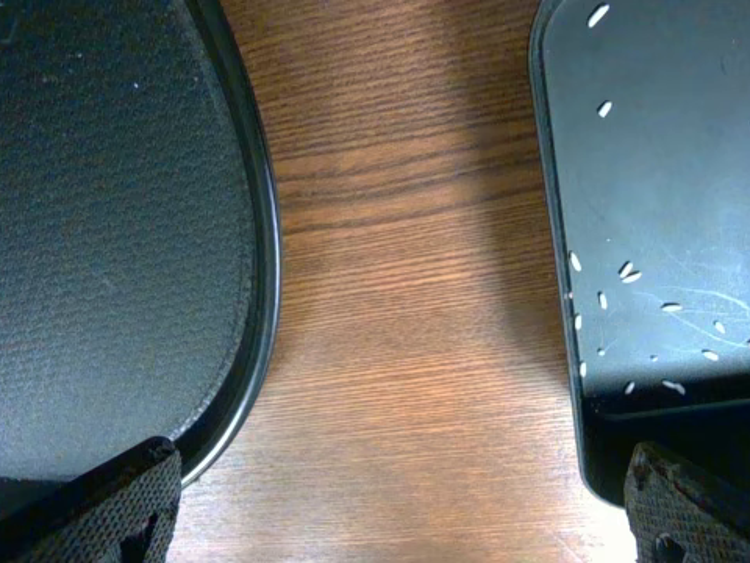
Give me the fingertip distance to the shallow black tray at column 680, row 186.
141 mm in a straight line.
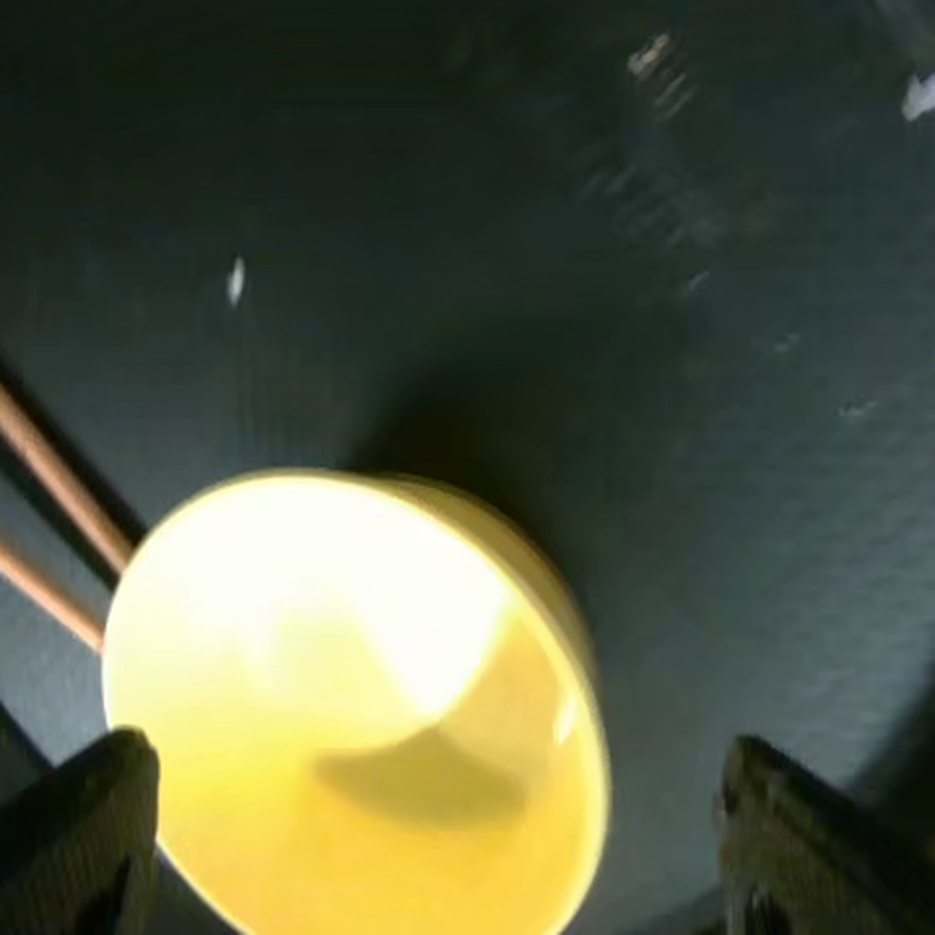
Give me the fingertip distance to the round black tray at column 666, row 268.
123 mm in a straight line.
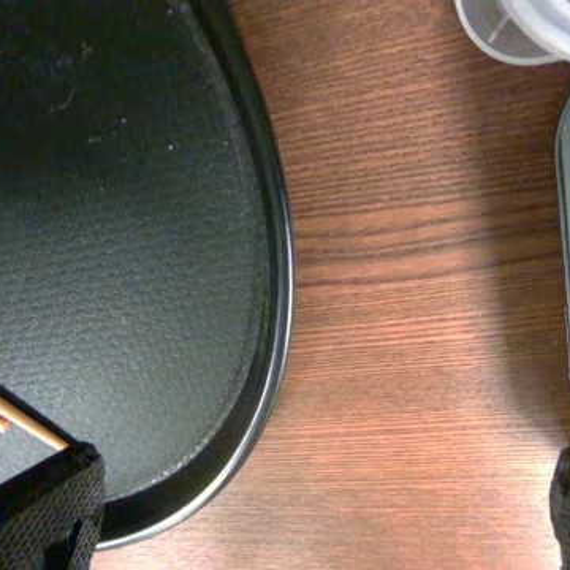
Give me the fingertip distance to the shallow black tray at column 56, row 227.
175 mm in a straight line.
